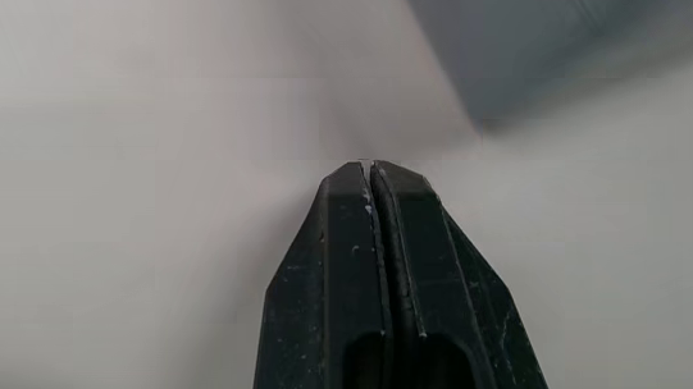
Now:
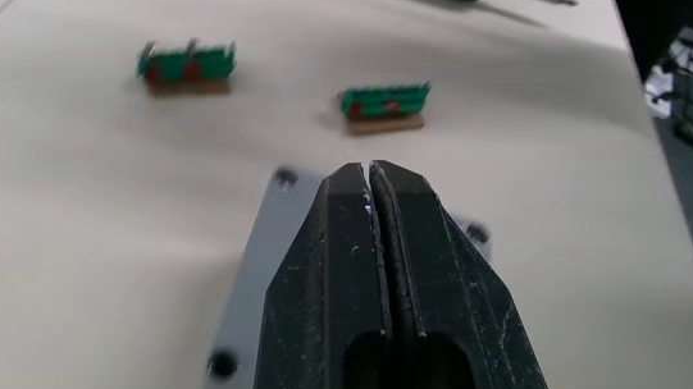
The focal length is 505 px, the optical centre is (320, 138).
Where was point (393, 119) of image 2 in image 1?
out of view
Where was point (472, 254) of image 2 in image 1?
on the gripper
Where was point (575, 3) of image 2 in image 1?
out of view
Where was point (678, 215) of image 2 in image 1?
out of view
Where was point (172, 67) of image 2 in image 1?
out of view
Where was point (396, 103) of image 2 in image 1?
out of view
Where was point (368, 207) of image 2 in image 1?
on the gripper
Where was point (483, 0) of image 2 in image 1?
out of view
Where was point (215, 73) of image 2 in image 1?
out of view
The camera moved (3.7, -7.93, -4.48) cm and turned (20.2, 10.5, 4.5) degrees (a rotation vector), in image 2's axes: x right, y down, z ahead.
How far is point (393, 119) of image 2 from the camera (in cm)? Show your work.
Match in image 1: out of view, so can't triangulate
Estimated depth: about 26.8 cm
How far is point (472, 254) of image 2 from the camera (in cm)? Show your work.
Match in image 1: it moves with the camera, so can't triangulate
Estimated depth: about 6.7 cm
